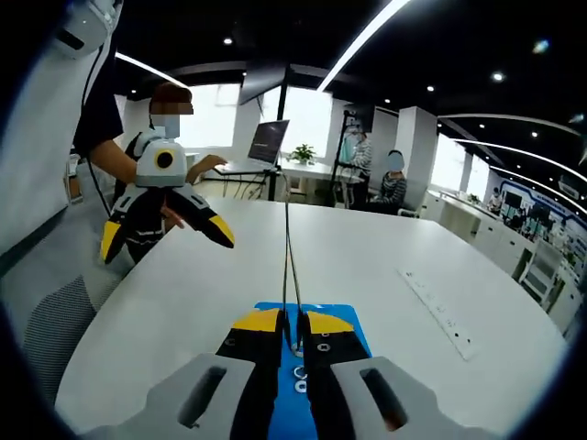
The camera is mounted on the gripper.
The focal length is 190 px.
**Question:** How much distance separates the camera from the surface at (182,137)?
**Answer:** 3.866 m

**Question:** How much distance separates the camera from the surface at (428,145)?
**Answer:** 3.211 m

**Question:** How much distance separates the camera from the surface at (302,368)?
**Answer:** 0.176 m

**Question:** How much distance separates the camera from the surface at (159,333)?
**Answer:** 0.178 m

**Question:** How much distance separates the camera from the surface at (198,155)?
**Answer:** 3.785 m

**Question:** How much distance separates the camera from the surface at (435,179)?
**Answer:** 3.923 m

